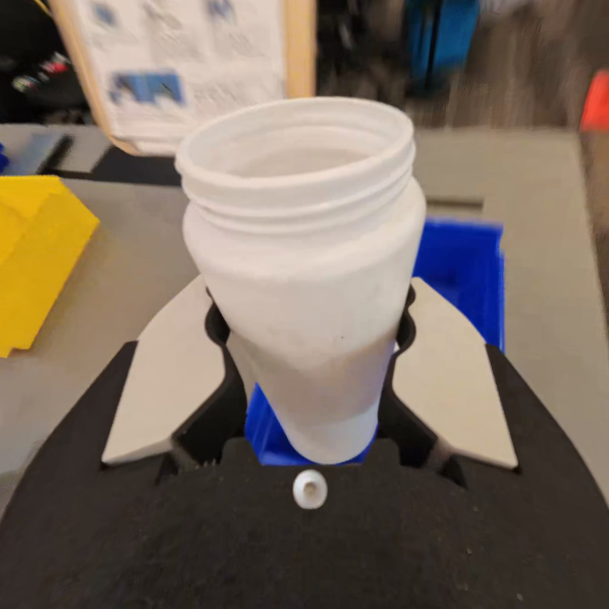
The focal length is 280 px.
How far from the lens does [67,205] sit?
1.636 feet

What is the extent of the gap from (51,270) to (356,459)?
0.569 m

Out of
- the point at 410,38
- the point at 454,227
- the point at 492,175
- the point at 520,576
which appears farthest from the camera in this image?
the point at 410,38

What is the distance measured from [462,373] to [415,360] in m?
0.012

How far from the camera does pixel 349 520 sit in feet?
0.152

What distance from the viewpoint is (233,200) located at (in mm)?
54

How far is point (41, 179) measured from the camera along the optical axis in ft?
1.589

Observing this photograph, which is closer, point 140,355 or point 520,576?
point 520,576

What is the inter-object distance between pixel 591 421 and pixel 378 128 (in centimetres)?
39.4

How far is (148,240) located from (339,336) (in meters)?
0.550

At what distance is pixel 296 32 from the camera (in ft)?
0.976

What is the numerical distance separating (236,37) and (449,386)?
42.7 cm

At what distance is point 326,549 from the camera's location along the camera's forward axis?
43 mm

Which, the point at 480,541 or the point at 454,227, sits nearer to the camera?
the point at 480,541

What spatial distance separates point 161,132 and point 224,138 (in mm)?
427

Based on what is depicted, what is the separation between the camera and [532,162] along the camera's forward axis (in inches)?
16.87

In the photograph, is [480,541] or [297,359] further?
[297,359]

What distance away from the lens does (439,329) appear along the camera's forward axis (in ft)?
0.295

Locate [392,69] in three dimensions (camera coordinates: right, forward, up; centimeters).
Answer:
(53.7, 163.3, 143.3)

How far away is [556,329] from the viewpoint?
32.8cm

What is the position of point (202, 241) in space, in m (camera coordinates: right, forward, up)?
(-0.024, 0.066, 0.015)

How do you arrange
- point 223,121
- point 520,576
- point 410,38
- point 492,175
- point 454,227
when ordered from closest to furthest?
point 520,576, point 223,121, point 454,227, point 492,175, point 410,38

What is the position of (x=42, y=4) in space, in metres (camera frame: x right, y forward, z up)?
(-1.290, 1.378, 1.484)
